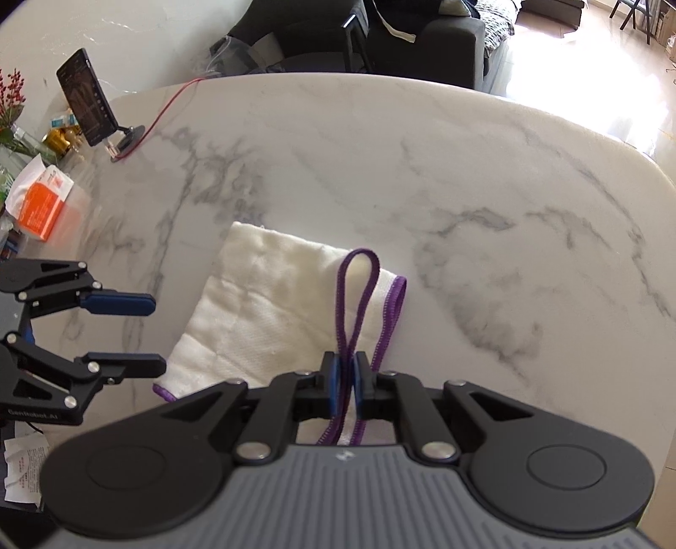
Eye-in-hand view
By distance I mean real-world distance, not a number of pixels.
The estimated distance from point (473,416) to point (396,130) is 264 mm.
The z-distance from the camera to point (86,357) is 132 mm.
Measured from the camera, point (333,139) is 280 mm away.
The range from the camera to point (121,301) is 181 mm.
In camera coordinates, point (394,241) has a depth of 223 mm.
